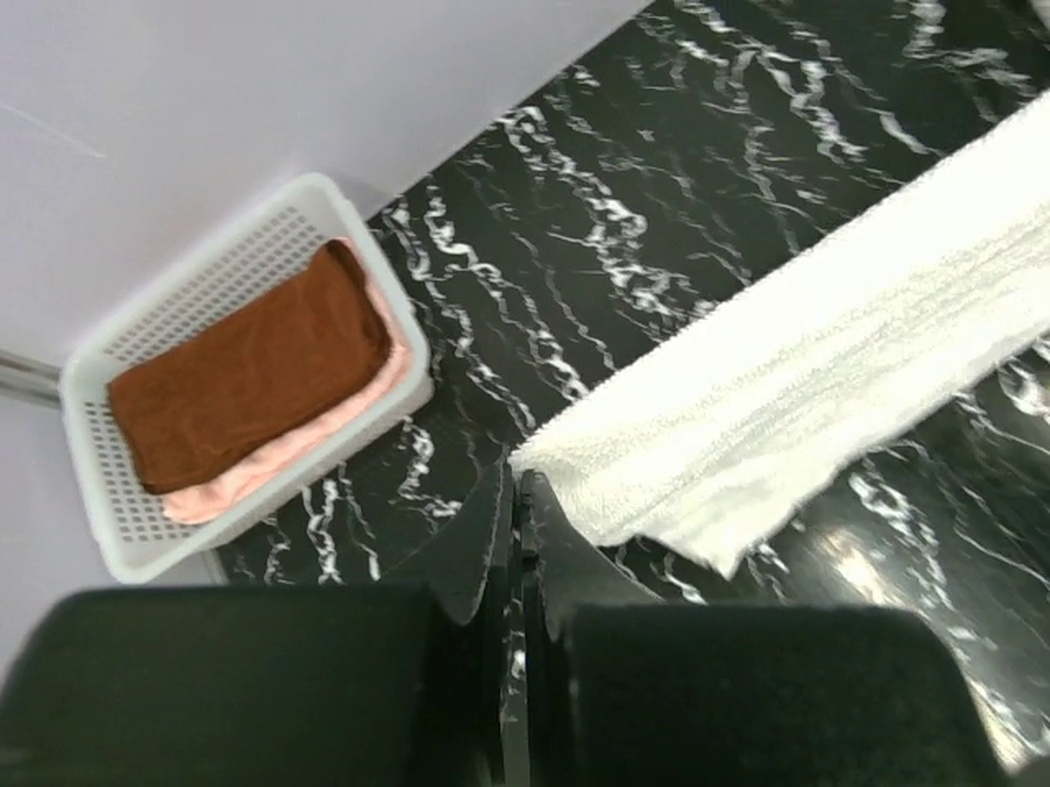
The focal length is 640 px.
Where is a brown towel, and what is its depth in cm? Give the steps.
Pixel: (279, 361)
Edges: (131, 452), (369, 299)
Size in the image = sqrt((369 - 131)^2 + (452 - 299)^2) = 283 px
Actual size ≈ 27.6 cm
Distance from the camera = focal length * actual size / size in the image = 640 * 27.6 / 283 = 62.4 cm
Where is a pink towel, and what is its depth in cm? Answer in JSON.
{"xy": [199, 504], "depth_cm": 61.9}
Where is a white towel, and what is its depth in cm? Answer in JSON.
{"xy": [876, 307], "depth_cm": 14.2}
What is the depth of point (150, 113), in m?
0.49
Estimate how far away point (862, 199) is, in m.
0.54
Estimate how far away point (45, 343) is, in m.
0.61
